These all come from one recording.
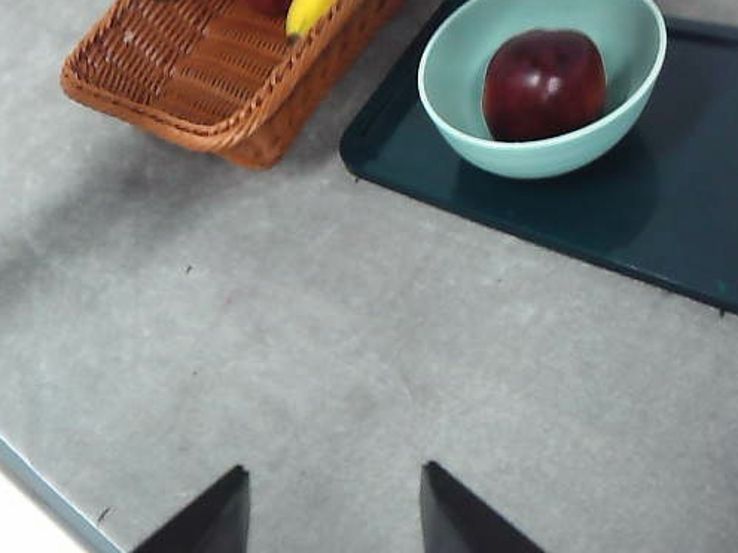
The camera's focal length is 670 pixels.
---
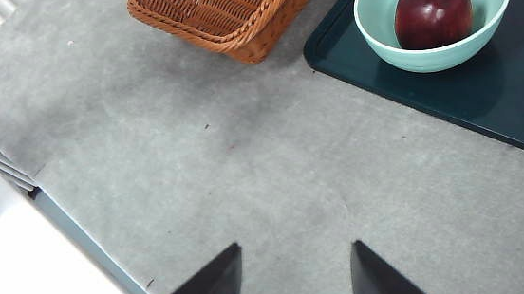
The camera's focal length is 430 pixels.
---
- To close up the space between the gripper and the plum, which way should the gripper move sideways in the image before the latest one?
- Right.
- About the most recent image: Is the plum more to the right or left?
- Right.
